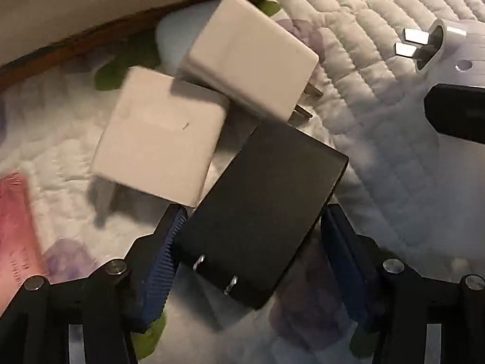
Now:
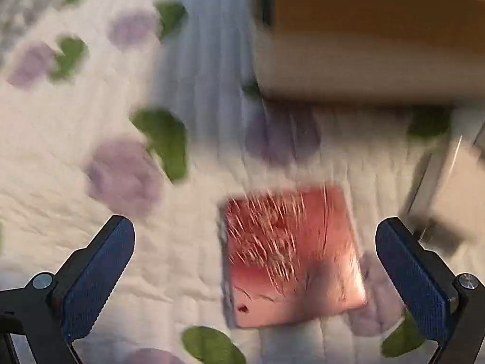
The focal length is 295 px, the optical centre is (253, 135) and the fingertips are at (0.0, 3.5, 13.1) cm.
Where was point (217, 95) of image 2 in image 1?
out of view
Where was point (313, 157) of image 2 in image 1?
[3, 148]
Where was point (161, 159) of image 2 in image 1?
out of view
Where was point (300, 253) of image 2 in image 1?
out of view
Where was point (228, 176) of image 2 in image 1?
out of view
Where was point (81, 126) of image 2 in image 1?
out of view
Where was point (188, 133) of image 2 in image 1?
out of view
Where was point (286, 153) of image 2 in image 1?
out of view
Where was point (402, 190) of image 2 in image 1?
[88, 159]
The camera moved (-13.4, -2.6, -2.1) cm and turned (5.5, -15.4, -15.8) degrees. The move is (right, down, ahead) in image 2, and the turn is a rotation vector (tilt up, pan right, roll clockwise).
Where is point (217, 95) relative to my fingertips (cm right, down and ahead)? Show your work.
Match in image 1: out of view, so can't triangulate
Depth: about 18.4 cm
Right of the camera = (x - centre x) * depth / focal length = (217 - 253) * 18.4 / 295 = -2.2 cm
Down from the camera = (y - centre y) * depth / focal length = (95 - 135) * 18.4 / 295 = -2.5 cm
Offset = (right, down, depth) - fingertips = (-2.2, -2.5, 18.4) - (0.0, 3.5, 13.1) = (-2.2, -6.0, 5.3) cm
Would closing now pinch that exact spot? no
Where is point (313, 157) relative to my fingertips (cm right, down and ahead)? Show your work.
Match in image 1: (3, 148)
Lens distortion: too large to triangulate
Depth: about 16.8 cm
Right of the camera = (x - centre x) * depth / focal length = (313 - 253) * 16.8 / 295 = 3.4 cm
Down from the camera = (y - centre y) * depth / focal length = (157 - 135) * 16.8 / 295 = 1.3 cm
Offset = (right, down, depth) - fingertips = (3.4, 1.3, 16.8) - (0.0, 3.5, 13.1) = (3.4, -2.2, 3.7) cm
Would closing now pinch that exact spot? no
